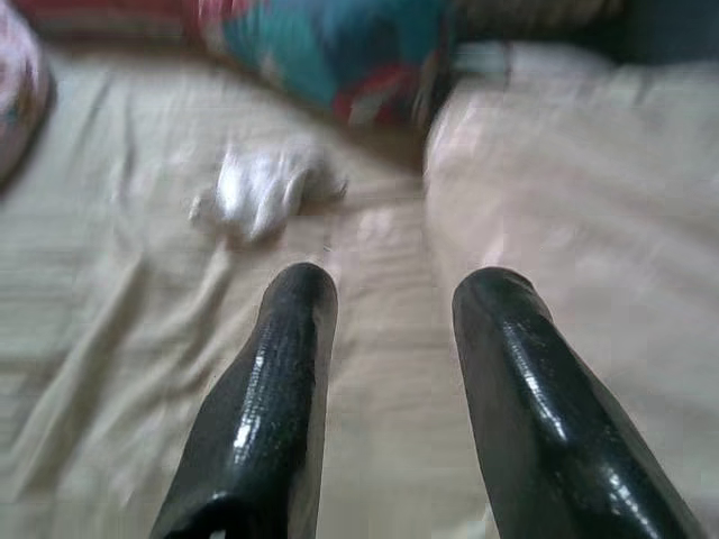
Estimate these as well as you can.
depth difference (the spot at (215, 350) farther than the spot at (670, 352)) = 14.4 centimeters
